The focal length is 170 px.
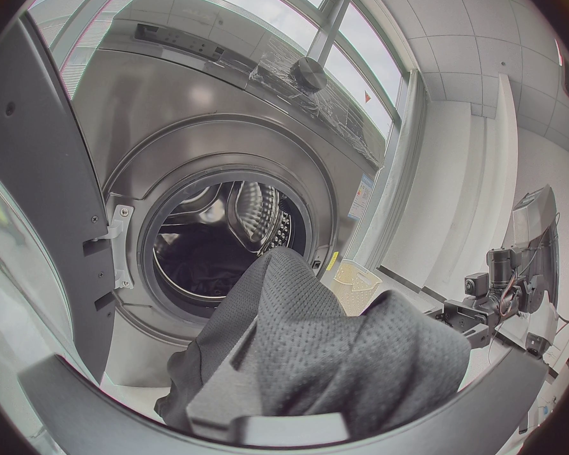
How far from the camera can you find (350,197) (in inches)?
14.07

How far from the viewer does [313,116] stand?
0.754ft

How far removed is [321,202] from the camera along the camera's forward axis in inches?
12.65

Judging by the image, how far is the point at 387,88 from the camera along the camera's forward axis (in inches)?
55.47

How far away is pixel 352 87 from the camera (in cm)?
113.2

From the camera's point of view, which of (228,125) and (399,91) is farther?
(399,91)

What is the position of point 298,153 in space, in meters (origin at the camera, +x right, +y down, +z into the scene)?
(0.022, -0.119, 0.252)

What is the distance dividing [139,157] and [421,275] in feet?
8.878

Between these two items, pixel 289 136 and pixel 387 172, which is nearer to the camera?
pixel 289 136

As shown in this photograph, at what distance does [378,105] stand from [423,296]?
2.398 meters

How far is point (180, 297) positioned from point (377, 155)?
0.539 m

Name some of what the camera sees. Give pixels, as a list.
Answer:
- tiled ceiling (477, 36)
- white wall (457, 189)

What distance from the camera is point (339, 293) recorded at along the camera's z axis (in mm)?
635

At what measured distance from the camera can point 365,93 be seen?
1243 millimetres

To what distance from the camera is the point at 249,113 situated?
0.613ft

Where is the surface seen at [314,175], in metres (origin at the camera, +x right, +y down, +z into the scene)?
(0.054, -0.093, 0.287)

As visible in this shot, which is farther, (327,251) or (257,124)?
(327,251)

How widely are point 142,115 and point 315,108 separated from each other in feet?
0.782
